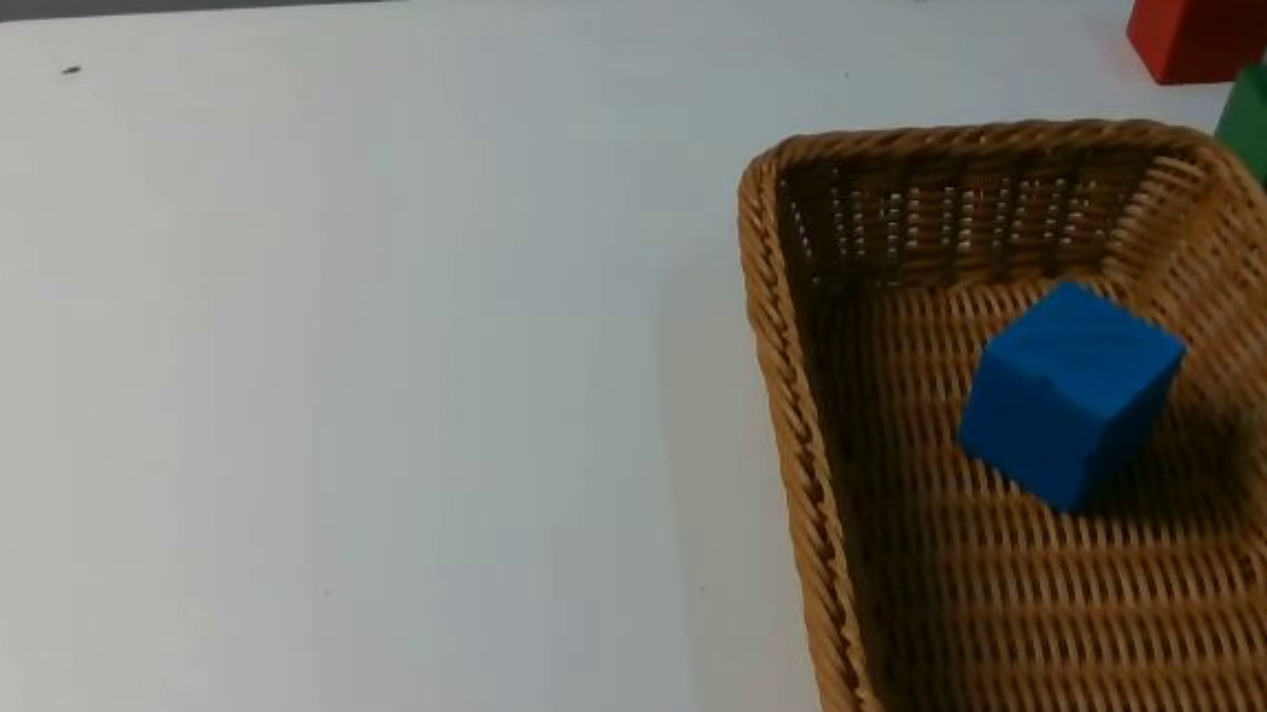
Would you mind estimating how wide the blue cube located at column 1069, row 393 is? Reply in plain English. The estimated width of the blue cube located at column 1069, row 393 is 6.6 centimeters.
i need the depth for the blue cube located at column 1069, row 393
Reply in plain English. In camera coordinates, the blue cube located at column 1069, row 393 has a depth of 45.8 centimeters.
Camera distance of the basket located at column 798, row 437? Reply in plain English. The basket located at column 798, row 437 sits 44.8 centimeters from the camera.
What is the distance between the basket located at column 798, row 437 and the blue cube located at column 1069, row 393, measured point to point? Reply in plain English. The actual distance between the basket located at column 798, row 437 and the blue cube located at column 1069, row 393 is close to 9.4 centimeters.
